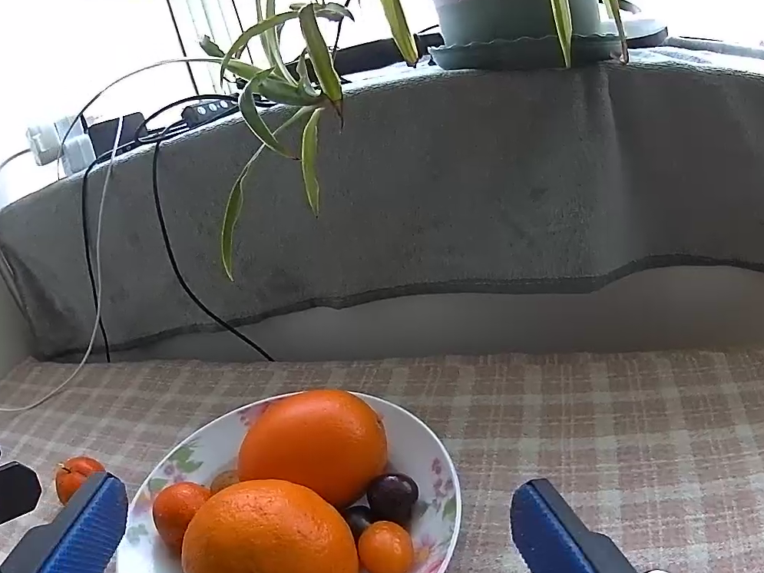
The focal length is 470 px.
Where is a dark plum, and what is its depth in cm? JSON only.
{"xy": [391, 493], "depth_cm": 20.9}
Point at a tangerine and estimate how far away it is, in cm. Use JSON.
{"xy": [267, 556], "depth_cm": 15.7}
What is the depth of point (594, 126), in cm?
23.0
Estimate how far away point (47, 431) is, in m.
0.399
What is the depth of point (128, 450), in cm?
34.7
